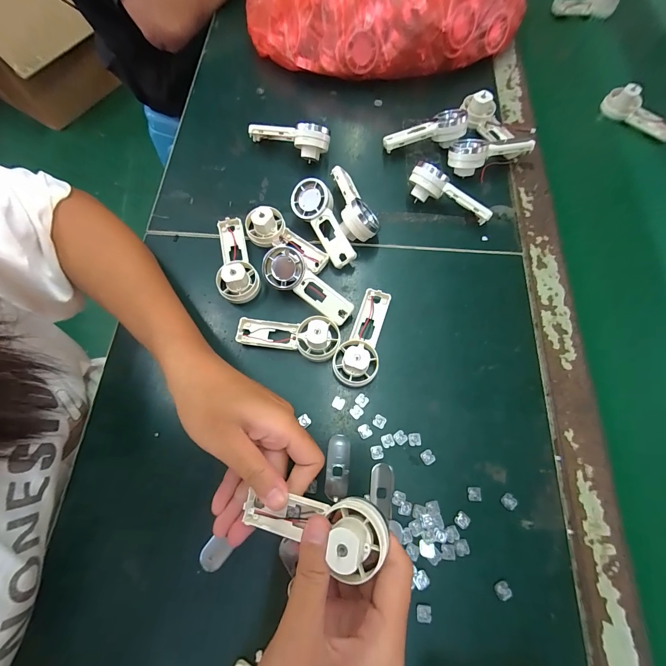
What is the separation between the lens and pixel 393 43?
14.51 inches

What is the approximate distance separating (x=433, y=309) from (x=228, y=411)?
0.206 metres

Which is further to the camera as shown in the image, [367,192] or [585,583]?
[367,192]

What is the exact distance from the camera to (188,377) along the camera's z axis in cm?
21.1

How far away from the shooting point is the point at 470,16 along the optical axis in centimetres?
35.7

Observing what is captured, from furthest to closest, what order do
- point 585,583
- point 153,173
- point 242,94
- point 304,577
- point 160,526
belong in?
point 153,173 → point 242,94 → point 160,526 → point 585,583 → point 304,577

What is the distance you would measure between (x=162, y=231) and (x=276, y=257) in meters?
0.141

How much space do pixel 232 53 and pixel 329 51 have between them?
14.8 centimetres

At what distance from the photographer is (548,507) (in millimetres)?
249

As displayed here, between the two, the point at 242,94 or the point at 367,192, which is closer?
the point at 367,192

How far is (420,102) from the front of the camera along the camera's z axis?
1.281ft

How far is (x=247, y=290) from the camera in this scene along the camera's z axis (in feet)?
0.982

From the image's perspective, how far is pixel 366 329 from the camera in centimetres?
30.0

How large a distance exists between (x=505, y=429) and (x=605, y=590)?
12.3 centimetres

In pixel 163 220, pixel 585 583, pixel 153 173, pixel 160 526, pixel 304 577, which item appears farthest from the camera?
pixel 153 173

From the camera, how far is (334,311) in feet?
0.959

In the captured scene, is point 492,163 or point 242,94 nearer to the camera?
point 492,163

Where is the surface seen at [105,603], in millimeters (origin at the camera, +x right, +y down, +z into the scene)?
(-179, 213, 249)

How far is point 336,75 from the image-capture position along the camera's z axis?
39.6 cm

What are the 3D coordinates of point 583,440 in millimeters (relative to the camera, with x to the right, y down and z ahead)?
(210, 90, 265)

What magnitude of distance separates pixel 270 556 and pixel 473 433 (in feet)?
0.698

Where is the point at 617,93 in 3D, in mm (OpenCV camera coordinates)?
(354, -298, 393)

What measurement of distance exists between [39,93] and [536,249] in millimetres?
1853
